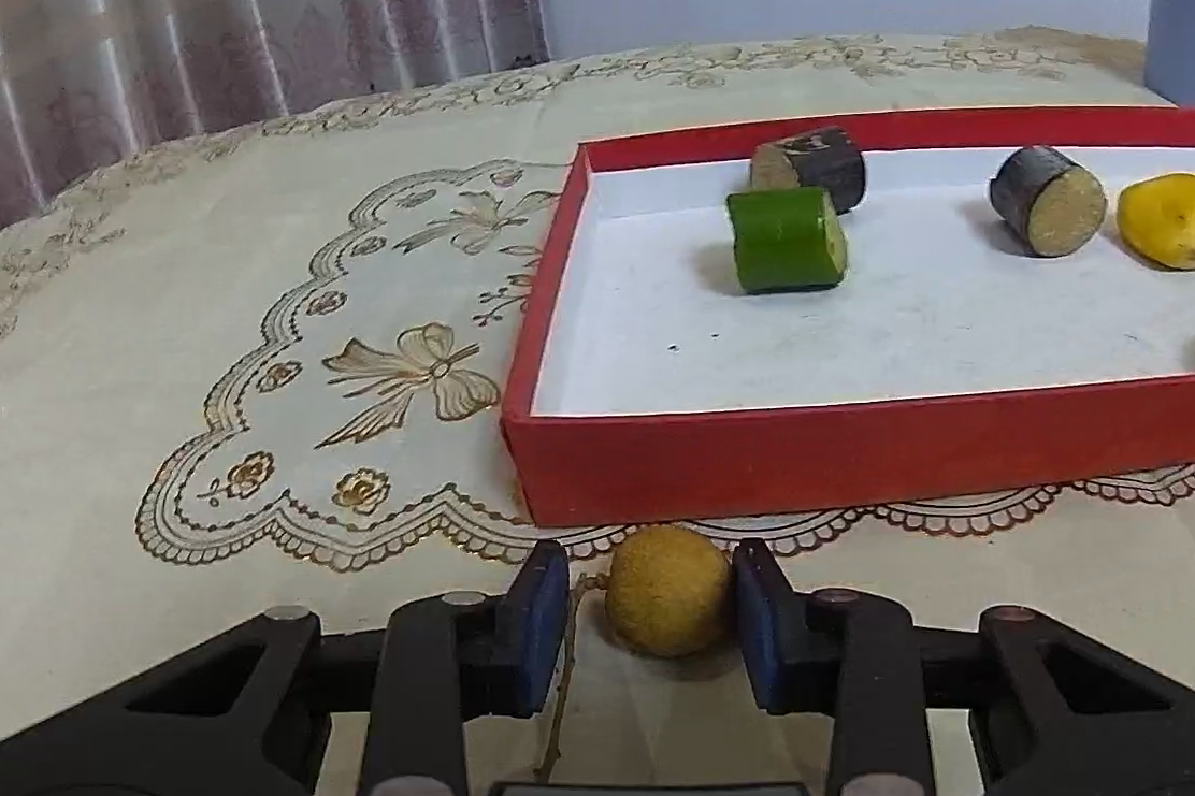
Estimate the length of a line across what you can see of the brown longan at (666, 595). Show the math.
Physical size ≈ 2.7 cm
Endpoints: (666, 524), (666, 660)
Size in pixels = 660 − 524 = 136 px
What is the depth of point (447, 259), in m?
0.329
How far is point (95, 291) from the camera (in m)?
0.369
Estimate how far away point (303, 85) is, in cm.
92.0
